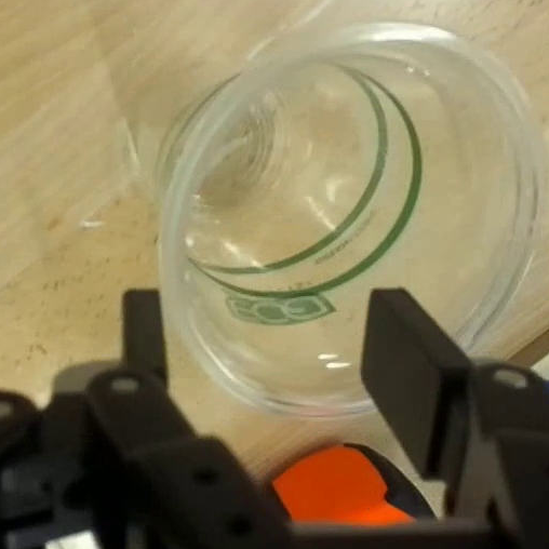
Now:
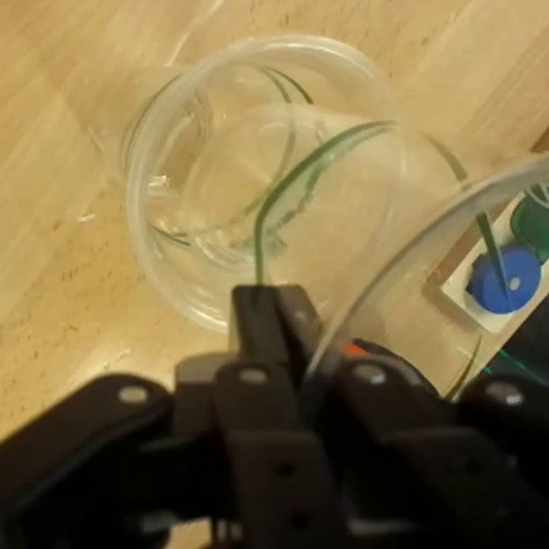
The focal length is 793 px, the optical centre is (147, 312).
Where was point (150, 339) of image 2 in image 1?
hidden
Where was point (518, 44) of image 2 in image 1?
out of view
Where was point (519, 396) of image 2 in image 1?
on the gripper
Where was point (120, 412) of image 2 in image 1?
on the gripper
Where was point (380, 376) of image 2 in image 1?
on the gripper
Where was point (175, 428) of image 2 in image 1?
on the gripper
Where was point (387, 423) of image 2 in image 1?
on the gripper
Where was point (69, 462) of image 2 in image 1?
on the gripper
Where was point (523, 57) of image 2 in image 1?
out of view
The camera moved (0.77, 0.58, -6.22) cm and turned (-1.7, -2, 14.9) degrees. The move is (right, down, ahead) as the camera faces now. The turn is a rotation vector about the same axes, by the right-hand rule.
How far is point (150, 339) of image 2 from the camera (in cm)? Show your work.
Match in image 1: hidden, so can't triangulate
Estimated depth ~ 37.1 cm
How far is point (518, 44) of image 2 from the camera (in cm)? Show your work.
Match in image 1: out of view, so can't triangulate
Estimated depth ~ 37.6 cm
